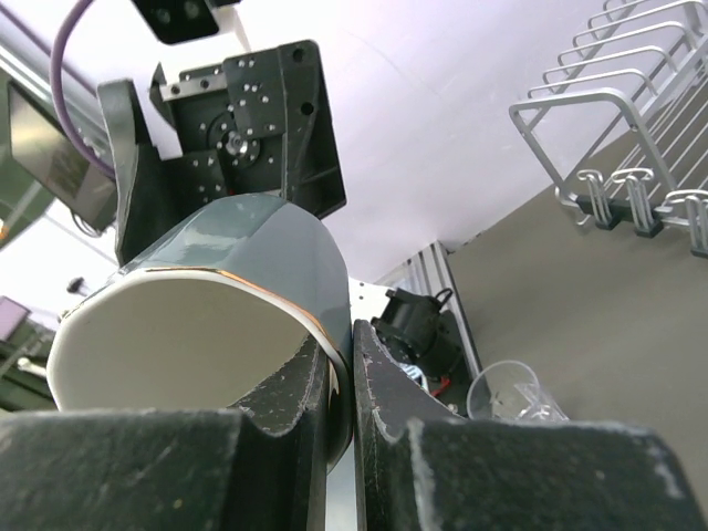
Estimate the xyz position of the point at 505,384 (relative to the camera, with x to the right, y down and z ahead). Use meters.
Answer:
(0.178, 0.135, 0.508)

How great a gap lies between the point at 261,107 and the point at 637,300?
1.581ft

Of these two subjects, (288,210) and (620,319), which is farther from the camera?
(620,319)

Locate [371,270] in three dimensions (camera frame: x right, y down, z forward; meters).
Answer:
(0.038, 0.003, 0.948)

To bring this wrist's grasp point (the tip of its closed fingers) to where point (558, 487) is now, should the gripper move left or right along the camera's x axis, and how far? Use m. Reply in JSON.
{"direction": "right", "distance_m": 0.018}

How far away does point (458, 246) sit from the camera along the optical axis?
2.990 feet

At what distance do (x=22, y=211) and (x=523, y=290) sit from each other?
3.694m

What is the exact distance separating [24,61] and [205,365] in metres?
0.774

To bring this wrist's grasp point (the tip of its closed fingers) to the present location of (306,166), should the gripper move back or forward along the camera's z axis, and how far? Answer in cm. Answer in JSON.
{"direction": "forward", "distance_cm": 10.6}

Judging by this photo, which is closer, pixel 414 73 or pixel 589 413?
pixel 589 413

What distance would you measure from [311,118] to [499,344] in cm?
47.8

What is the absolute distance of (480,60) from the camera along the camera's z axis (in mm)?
698

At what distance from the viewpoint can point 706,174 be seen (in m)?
0.531

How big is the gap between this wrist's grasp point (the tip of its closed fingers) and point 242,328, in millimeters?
37

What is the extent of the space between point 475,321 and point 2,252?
365.3cm

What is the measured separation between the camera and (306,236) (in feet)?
0.497

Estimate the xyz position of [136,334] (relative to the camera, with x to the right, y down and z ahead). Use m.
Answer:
(-0.066, 0.020, 0.132)

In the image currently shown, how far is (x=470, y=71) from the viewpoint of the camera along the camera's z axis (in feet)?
2.322

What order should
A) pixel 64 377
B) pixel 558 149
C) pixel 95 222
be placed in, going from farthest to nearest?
1. pixel 95 222
2. pixel 558 149
3. pixel 64 377

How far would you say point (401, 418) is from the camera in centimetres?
7.1

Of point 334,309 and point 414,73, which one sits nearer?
point 334,309

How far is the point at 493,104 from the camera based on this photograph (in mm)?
740

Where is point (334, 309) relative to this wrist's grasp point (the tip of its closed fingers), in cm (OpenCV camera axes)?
(-0.2, -0.9, -2.4)

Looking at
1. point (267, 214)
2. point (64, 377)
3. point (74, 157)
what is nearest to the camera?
point (64, 377)

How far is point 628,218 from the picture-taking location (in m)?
0.505

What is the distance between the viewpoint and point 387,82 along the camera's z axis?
2.351 ft

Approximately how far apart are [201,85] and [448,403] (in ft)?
1.655
